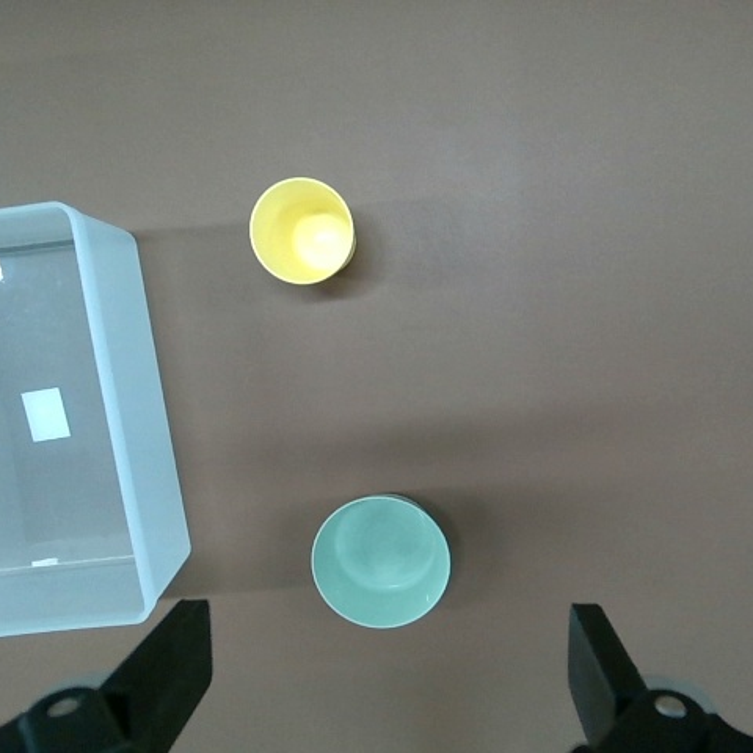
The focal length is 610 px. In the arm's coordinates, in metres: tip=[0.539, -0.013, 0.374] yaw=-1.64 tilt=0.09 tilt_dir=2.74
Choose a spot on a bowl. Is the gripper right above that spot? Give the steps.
Bowl: pixel (380, 549)
Going straight down, the gripper lands at: (432, 380)
Offset right in the image: about -0.052 m
Offset up in the image: about -0.160 m
Image right, in the arm's axes = (cos(yaw), sin(yaw)) = (cos(-1.64), sin(-1.64)) = (-0.069, -0.998)
Image up, in the arm's axes = (-sin(yaw), cos(yaw)) = (0.998, -0.069)
Move = offset right * image right + offset up * image up = -0.052 * (-0.069, -0.998) + (-0.160) * (0.998, -0.069) = (-0.156, 0.063) m
Target = tip + move = (0.539, -0.013) + (-0.156, 0.063) = (0.383, 0.050) m
Length of the move = sqrt((-0.156)^2 + 0.063^2) = 0.168 m
Lined up (within 0.02 m)? 0.168 >= 0.02, so no
